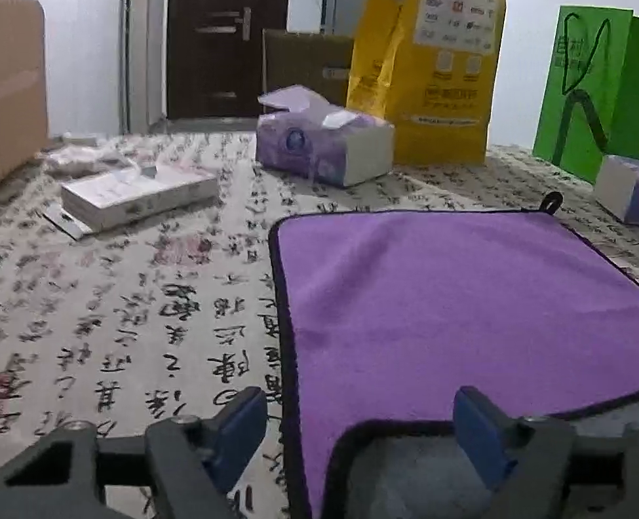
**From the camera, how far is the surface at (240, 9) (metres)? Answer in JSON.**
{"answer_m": 4.13}

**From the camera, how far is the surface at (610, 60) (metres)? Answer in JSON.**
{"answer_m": 0.56}

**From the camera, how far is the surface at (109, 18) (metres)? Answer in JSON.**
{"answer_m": 2.81}

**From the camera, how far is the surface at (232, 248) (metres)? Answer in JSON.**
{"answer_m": 0.37}

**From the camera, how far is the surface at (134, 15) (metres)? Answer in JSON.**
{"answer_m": 3.48}

